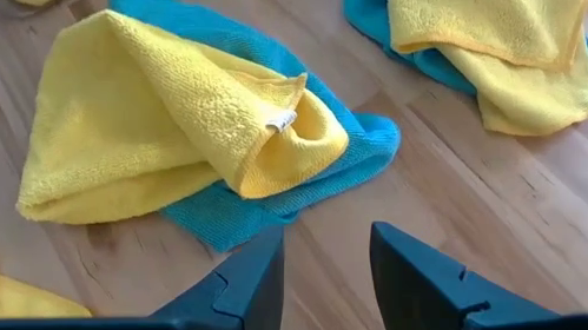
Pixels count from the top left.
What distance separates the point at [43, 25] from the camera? 34.9 cm
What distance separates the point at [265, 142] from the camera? 21.6 cm
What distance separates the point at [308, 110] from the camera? 24.3 cm
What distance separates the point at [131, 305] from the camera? 24.4 cm
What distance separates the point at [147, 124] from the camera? 24.6 cm
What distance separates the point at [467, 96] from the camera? 30.7 cm
